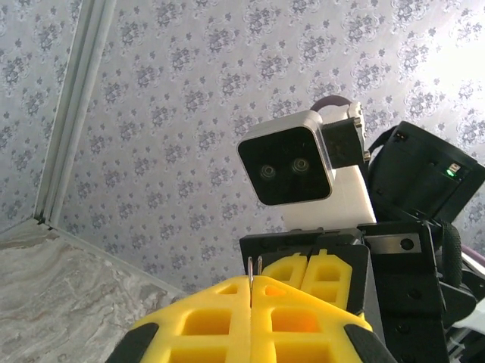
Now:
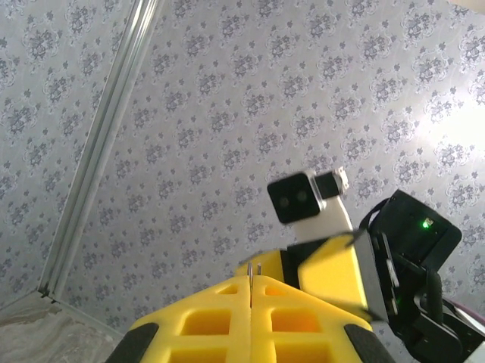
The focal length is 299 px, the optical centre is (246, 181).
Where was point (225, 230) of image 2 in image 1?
[222, 161]
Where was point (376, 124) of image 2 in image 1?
[393, 48]
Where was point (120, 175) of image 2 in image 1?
[109, 100]
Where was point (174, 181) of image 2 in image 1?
[169, 107]
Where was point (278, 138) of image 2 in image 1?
[283, 61]
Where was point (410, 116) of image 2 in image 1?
[432, 40]
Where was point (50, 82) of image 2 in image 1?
out of view
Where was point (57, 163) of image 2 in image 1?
[37, 83]
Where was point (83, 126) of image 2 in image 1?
[63, 41]
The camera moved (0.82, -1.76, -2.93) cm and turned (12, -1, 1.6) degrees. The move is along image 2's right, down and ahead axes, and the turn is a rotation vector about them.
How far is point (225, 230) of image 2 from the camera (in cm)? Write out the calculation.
Match in image 1: (222, 161)
Lens distortion: small
With the camera's turn undone = (222, 161) rotated by (-12, 1, -1.6) degrees = (227, 225)
Shift in y = 225 - 230 = -5 px, too small to triangulate
Depth by eye ≈ 68.9 cm
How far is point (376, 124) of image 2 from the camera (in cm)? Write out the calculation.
Match in image 1: (393, 48)
Lens distortion: small
With the camera's turn undone = (393, 48) rotated by (-12, 1, -1.6) degrees = (387, 113)
Shift in x = 387 - 376 = 11 px
Pixels from centre = 387 - 246 = 141 px
Depth = (focal length · move right - pixels from centre · move ahead) / shift = (299 · 0.82 - 141 · (-2.93)) / 11 = (245.18 - (-413.13)) / 11 = 658.31 / 11 = 59.8 cm
